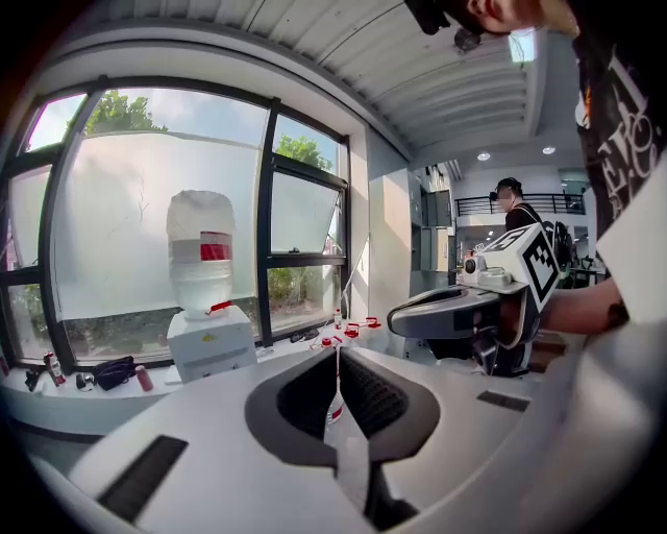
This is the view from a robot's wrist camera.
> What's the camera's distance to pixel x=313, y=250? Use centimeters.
152.5cm
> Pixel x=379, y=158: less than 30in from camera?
Nope
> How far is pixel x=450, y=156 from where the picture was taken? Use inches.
71.6in
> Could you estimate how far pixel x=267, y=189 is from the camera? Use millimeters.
1089mm
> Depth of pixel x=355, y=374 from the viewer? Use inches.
3.3in
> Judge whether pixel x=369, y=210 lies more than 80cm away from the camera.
Yep
